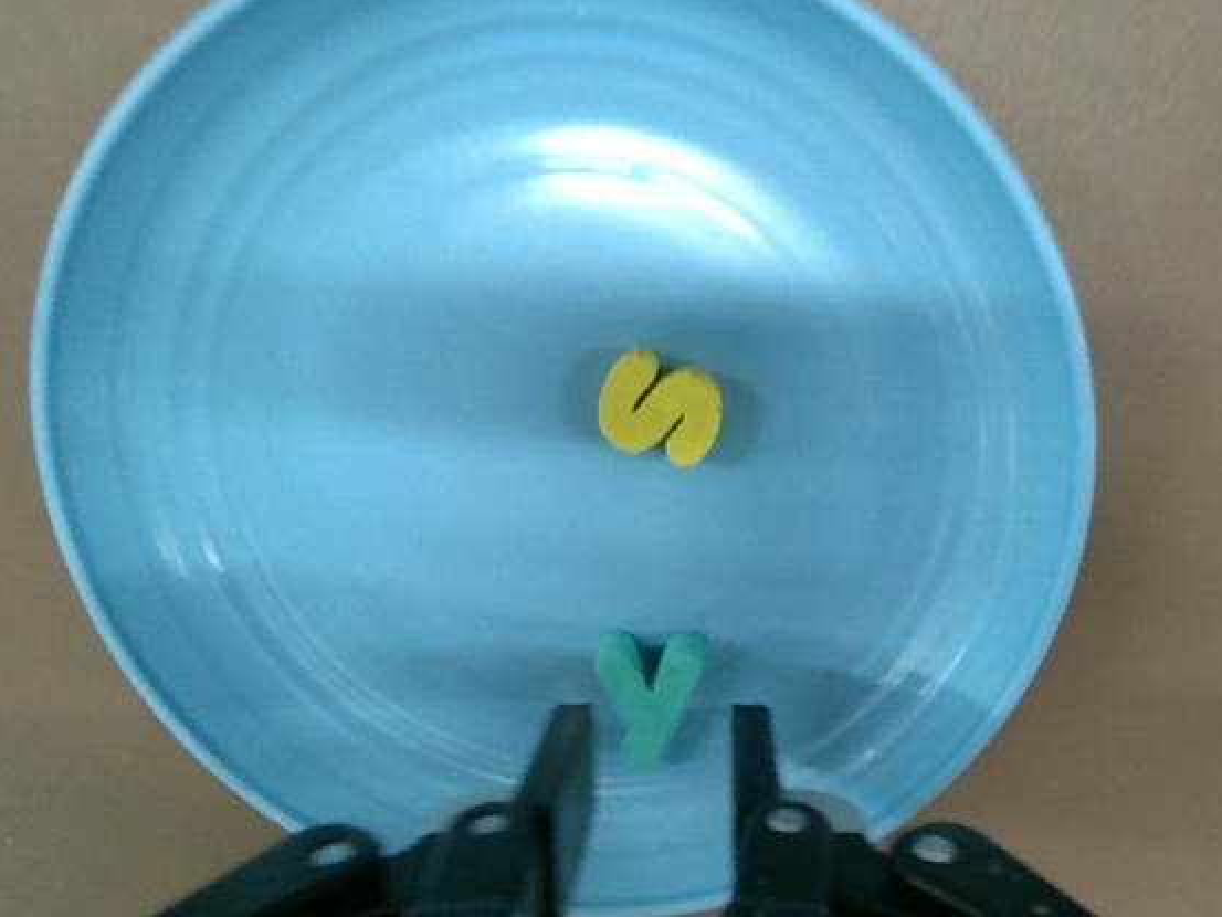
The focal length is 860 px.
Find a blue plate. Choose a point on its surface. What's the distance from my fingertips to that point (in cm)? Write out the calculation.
Where the fingertips would meet: pixel (657, 755), depth ≈ 16.4 cm
Blue plate: pixel (487, 146), depth ≈ 16.2 cm
Forward = object depth - fingertip depth = 16.2 - 16.4 = -0.2 cm
Right of the fingertips ≈ -3.2 cm
Down from the fingertips ≈ -11.6 cm
Distance = sqrt(forward^2 + right^2 + down^2) = sqrt((-0.2)^2 + (-3.2)^2 + (-11.6)^2) = 12.0 cm
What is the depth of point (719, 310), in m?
0.169
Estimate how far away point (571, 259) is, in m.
0.168
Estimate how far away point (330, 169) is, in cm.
16.2
